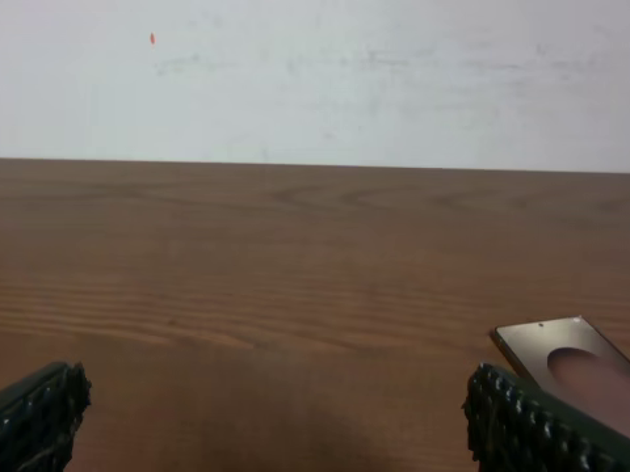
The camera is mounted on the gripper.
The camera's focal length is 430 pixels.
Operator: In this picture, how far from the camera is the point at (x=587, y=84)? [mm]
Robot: About 552 mm
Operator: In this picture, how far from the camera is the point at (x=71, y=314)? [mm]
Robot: About 329 mm
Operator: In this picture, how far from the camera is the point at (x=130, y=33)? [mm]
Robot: About 511 mm
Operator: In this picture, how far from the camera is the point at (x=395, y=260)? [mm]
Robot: About 419 mm
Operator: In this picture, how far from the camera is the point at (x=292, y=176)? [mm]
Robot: About 572 mm
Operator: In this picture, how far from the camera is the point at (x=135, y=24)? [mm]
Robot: About 505 mm
